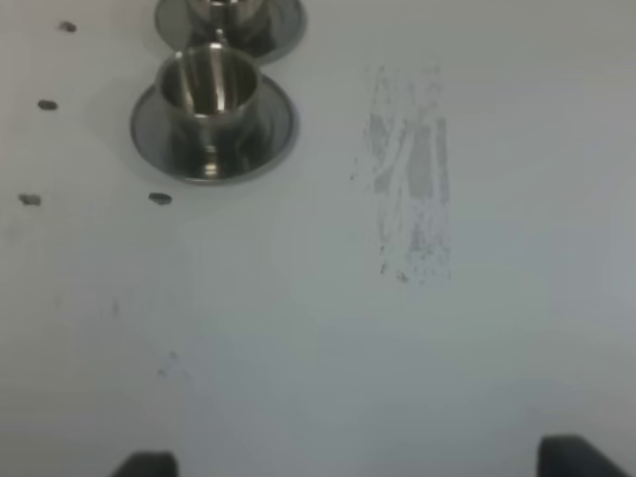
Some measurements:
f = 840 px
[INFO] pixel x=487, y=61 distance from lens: 543 millimetres
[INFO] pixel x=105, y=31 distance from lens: 557 millimetres
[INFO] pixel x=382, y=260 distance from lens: 443 millimetres
